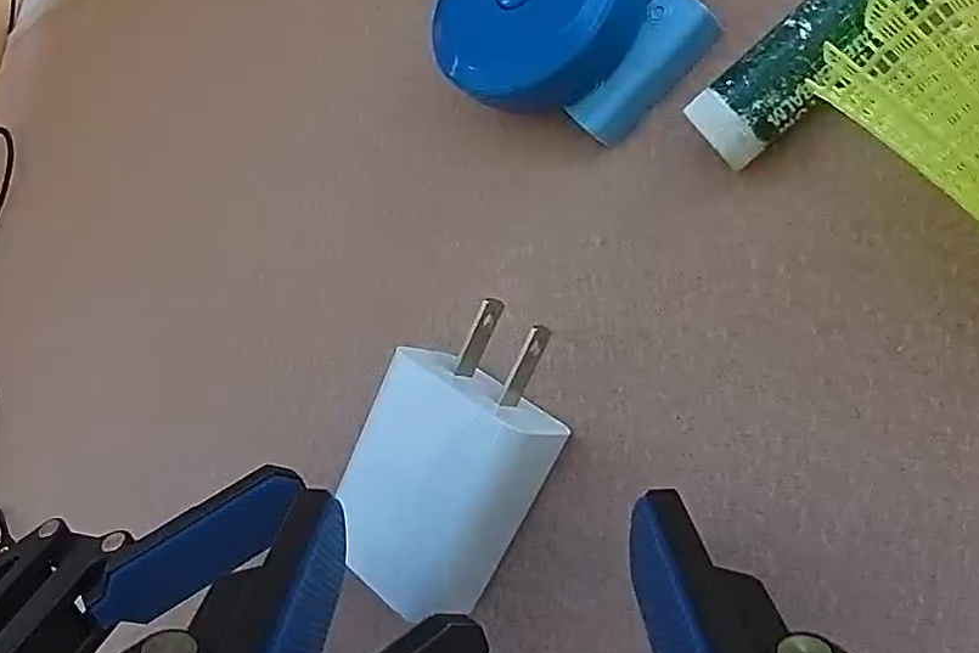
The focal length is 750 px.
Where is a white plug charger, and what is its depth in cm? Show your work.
Location: (450, 461)
Endpoints: (369, 415), (531, 503)
Size in pixels = √((531 - 369)² + (503 - 415)²) = 184 px
Actual size ≈ 3.7 cm
Distance from the camera = focal length · actual size / size in pixels = 750 · 3.7 / 184 = 15.1 cm
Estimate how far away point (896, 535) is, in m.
0.110
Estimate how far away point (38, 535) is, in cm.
16.5
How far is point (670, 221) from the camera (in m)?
0.143
